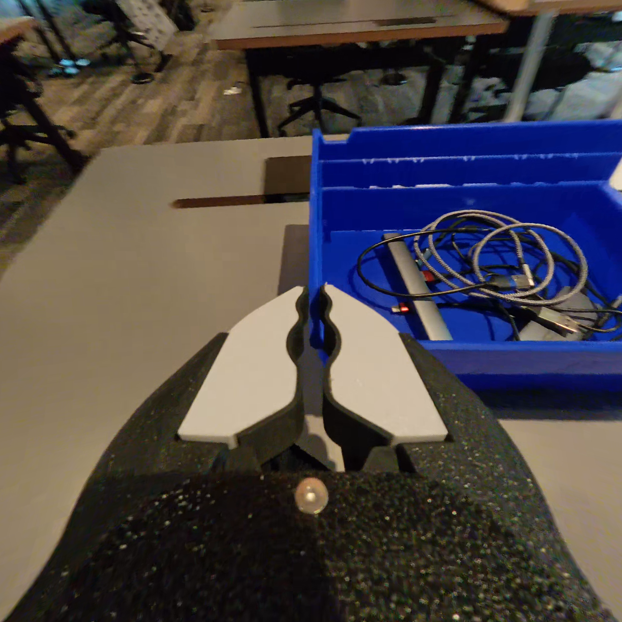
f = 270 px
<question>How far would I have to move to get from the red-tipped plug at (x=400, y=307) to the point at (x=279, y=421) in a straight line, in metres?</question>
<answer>Roughly 0.194 m</answer>
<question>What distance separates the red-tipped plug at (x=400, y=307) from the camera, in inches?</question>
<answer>Roughly 9.4 in</answer>
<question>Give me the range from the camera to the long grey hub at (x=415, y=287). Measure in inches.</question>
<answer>Roughly 9.3 in</answer>
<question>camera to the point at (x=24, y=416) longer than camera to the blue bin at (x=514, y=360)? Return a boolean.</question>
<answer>True</answer>
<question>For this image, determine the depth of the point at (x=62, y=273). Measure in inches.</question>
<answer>Roughly 11.6 in</answer>
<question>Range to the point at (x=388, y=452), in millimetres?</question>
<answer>Roughly 60 mm</answer>
